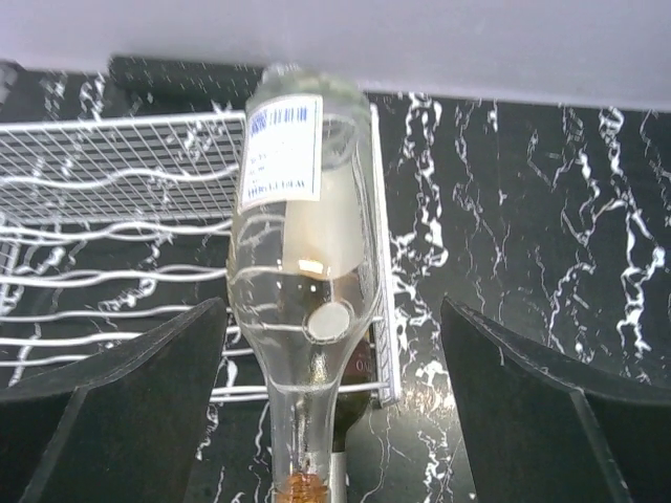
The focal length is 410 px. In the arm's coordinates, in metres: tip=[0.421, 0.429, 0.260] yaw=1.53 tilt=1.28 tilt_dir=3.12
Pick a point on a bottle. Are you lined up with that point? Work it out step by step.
Bottle: at (350, 403)
Spot straight below the gripper: (344, 372)
Offset right in the picture ≈ 0.004 m
Offset up in the picture ≈ -0.021 m
Picture right, in the arm's axes = (cos(yaw), sin(yaw)) = (cos(1.53), sin(1.53)) = (0.041, 0.999)
Picture up, in the arm's axes = (-sin(yaw), cos(yaw)) = (-0.999, 0.041)
Move = offset right × picture right + offset up × picture up = 0.004 × (0.041, 0.999) + (-0.021) × (-0.999, 0.041) = (0.021, 0.003) m
New position = tip + move = (0.421, 0.429) + (0.021, 0.003) = (0.442, 0.432) m
Distance to move = √(0.021² + 0.003²) = 0.021 m
Lined up (within 0.02 m)? 0.021 ≥ 0.02, so no
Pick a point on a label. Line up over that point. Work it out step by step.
Label: at (280, 170)
Spot straight below the gripper: (344, 372)
Offset right in the picture ≈ -0.031 m
Offset up in the picture ≈ 0.089 m
Picture right, in the arm's axes = (cos(yaw), sin(yaw)) = (cos(1.53), sin(1.53)) = (0.041, 0.999)
Picture up, in the arm's axes = (-sin(yaw), cos(yaw)) = (-0.999, 0.041)
Move = offset right × picture right + offset up × picture up = -0.031 × (0.041, 0.999) + 0.089 × (-0.999, 0.041) = (-0.090, -0.027) m
New position = tip + move = (0.421, 0.429) + (-0.090, -0.027) = (0.331, 0.402) m
Distance to move = √((-0.090)² + (-0.027)²) = 0.094 m
Lined up before moving (within 0.02 m)? 0.094 ≥ 0.02, so no
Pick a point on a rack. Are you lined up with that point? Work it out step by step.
Rack: at (166, 156)
Spot straight below the gripper: (344, 372)
Offset right in the picture ≈ -0.203 m
Offset up in the picture ≈ 0.246 m
Picture right, in the arm's axes = (cos(yaw), sin(yaw)) = (cos(1.53), sin(1.53)) = (0.041, 0.999)
Picture up, in the arm's axes = (-sin(yaw), cos(yaw)) = (-0.999, 0.041)
Move = offset right × picture right + offset up × picture up = -0.203 × (0.041, 0.999) + 0.246 × (-0.999, 0.041) = (-0.254, -0.193) m
New position = tip + move = (0.421, 0.429) + (-0.254, -0.193) = (0.167, 0.236) m
Distance to move = √((-0.254)² + (-0.193)²) = 0.319 m
Lined up (within 0.02 m)? 0.319 ≥ 0.02, so no
